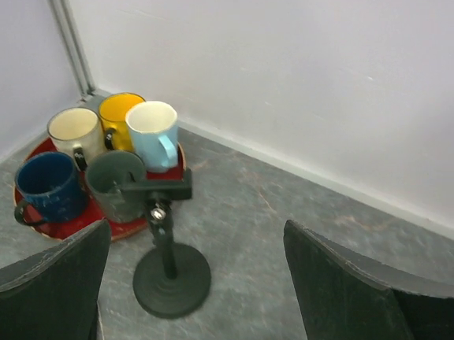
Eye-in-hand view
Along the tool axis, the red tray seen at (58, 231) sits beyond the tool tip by 185 mm.
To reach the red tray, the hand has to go left.
